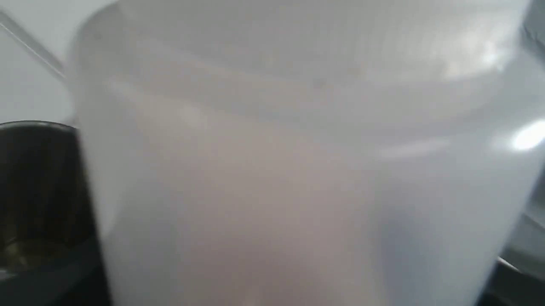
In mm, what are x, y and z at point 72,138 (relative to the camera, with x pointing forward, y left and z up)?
(212, 111, 3)

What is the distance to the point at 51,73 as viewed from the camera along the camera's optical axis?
0.372m

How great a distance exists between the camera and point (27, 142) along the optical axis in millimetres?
204

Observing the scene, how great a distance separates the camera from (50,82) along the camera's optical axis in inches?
14.37

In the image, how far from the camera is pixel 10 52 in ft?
1.197

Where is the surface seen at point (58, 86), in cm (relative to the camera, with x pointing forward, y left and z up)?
(36.7, 20.6, 5.5)

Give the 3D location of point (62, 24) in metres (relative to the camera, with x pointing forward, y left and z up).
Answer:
(0.414, 0.228, 0.131)

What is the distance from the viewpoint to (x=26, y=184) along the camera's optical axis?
0.693 ft

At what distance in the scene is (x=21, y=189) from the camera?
211mm

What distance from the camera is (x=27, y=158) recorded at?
8.22 inches

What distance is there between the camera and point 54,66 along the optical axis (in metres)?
0.377

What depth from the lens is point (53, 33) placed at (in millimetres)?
401
